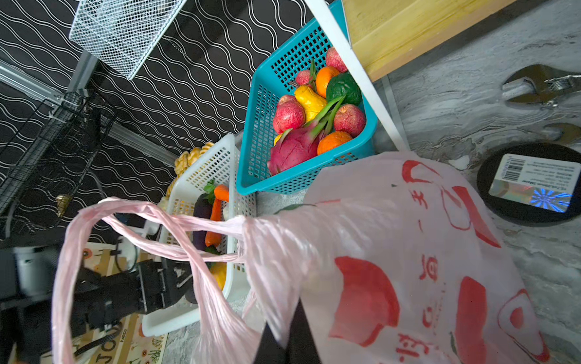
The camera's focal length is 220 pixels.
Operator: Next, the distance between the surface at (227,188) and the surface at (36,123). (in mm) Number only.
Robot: 582
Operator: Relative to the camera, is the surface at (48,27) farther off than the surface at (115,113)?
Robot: No.
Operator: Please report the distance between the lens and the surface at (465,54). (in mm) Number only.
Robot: 336
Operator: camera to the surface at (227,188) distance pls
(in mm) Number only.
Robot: 572
